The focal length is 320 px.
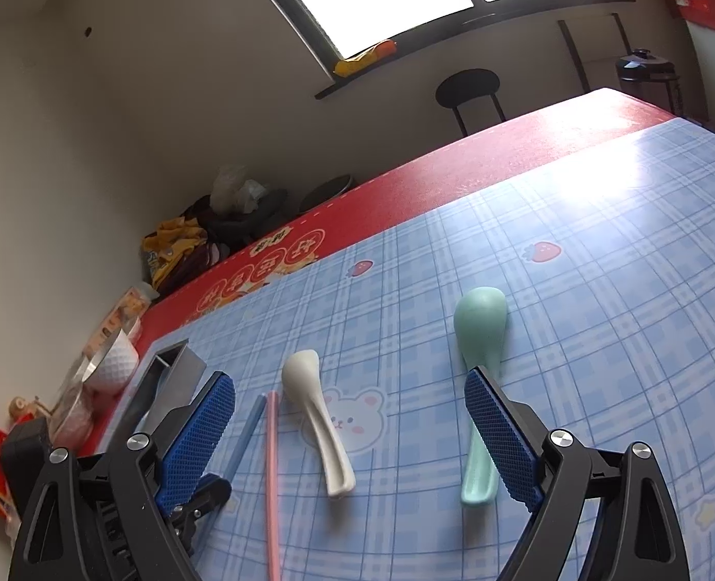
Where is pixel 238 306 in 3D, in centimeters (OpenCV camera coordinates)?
(-16.5, 2.3, 42.1)

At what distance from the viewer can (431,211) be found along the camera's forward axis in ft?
1.100

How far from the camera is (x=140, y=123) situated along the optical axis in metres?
1.067

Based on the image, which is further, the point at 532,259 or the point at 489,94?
the point at 489,94

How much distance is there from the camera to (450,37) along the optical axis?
2.722ft

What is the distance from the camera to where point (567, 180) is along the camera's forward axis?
24.4cm

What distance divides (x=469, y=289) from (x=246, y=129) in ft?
3.984

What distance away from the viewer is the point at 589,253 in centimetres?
17.8

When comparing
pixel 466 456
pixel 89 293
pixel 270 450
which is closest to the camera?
pixel 466 456

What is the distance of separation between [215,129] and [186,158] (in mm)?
202

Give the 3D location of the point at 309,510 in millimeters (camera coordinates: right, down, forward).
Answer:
(-27, 128, 152)

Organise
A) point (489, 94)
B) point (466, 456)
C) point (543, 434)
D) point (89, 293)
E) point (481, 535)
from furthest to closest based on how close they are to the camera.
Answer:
point (489, 94)
point (89, 293)
point (466, 456)
point (481, 535)
point (543, 434)

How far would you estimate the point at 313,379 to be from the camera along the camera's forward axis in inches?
8.55

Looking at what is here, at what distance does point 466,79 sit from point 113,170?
53.75 inches

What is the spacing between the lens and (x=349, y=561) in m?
0.117

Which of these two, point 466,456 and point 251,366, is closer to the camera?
point 466,456

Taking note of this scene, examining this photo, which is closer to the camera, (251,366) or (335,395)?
(335,395)

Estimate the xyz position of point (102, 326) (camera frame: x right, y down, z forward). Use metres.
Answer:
(-0.707, 0.100, 0.669)

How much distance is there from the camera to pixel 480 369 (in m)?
0.108

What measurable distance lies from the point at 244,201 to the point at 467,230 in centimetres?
97.3

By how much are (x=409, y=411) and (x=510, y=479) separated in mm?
104

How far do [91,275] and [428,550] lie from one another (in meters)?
1.134

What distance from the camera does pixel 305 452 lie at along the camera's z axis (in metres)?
0.188
